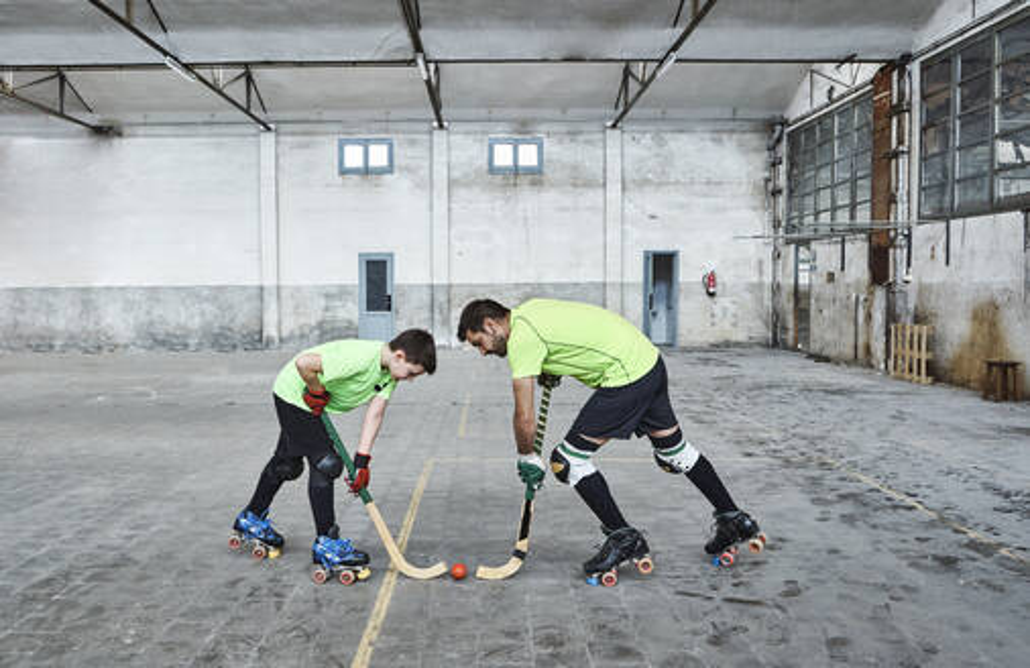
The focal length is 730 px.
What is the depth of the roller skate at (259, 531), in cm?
423.4
